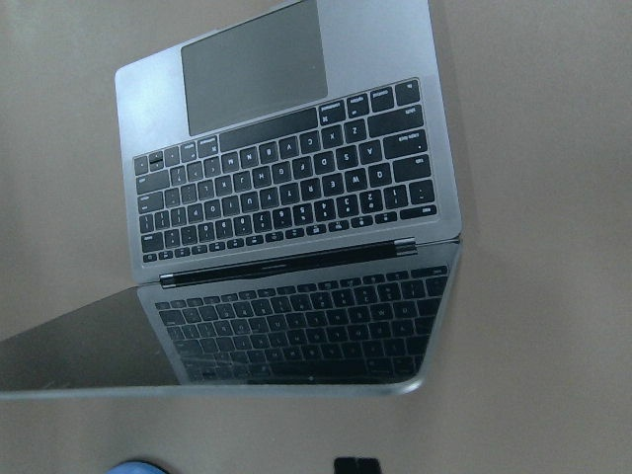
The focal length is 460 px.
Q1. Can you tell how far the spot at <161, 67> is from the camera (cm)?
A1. 42.7 centimetres.

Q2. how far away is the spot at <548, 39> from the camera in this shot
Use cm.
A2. 30.6 centimetres.

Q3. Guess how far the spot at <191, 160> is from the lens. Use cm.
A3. 40.9 centimetres.

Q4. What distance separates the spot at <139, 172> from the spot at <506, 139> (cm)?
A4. 32.1 centimetres.

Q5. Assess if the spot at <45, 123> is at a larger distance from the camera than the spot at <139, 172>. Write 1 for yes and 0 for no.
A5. 1

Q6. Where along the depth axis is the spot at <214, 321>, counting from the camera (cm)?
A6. 24.7 centimetres.

